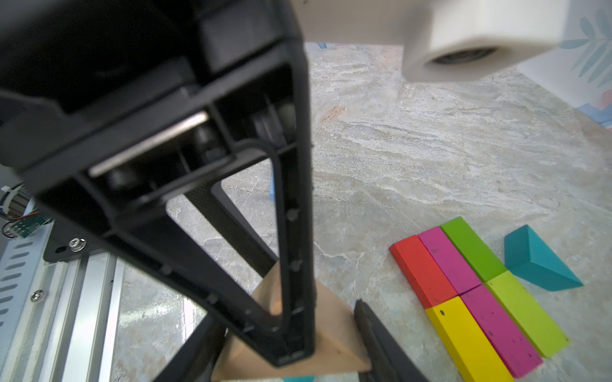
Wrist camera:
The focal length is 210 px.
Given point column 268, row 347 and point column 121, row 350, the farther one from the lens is point column 121, row 350.
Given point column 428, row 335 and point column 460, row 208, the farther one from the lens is point column 460, row 208.
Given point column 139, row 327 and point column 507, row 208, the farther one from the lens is point column 507, row 208.
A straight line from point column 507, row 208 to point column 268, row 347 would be 13 inches long.
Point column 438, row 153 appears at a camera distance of 12 inches.
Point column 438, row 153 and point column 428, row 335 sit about 9 inches from each other.
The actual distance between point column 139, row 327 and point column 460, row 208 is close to 15 inches.
